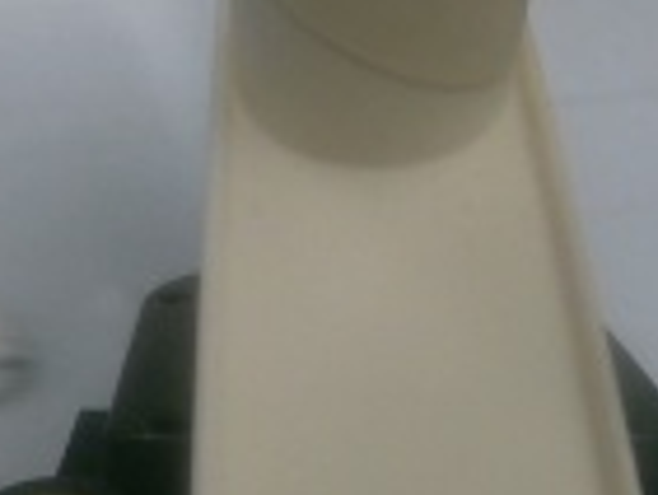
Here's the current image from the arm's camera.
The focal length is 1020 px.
Q1. Please report the distance between the lens and the point at x=632, y=291. (in millimetres) Answer in a sentence.
A1. The image puts the point at x=632, y=291 at a depth of 194 millimeters.

Q2. Say how far the point at x=483, y=231 is from the point at x=632, y=291. (in millimetres) Answer in a sentence.
A2. A straight line from the point at x=483, y=231 to the point at x=632, y=291 would be 110 millimeters long.

Q3. What's the distance to the point at x=417, y=464 from the camera position (millimetres)? Answer in a sentence.
A3. Looking through the camera, the point at x=417, y=464 is about 77 millimeters away.

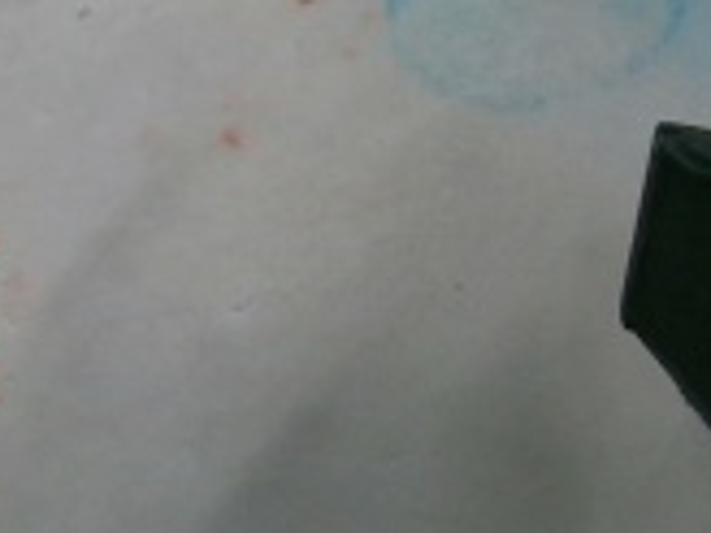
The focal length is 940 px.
Q4. Please report the distance between the lens and the point at x=522, y=504. (in millimetres) Answer in a sentence.
A4. The image puts the point at x=522, y=504 at a depth of 118 millimeters.

Q5. Say how far the point at x=10, y=491 is from the point at x=101, y=262. (in millimetres) Answer in a sentence.
A5. A straight line from the point at x=10, y=491 to the point at x=101, y=262 would be 37 millimeters long.

Q6. What's the distance to the point at x=704, y=504 from the camera position (millimetres)? Answer in a sentence.
A6. Looking through the camera, the point at x=704, y=504 is about 115 millimeters away.

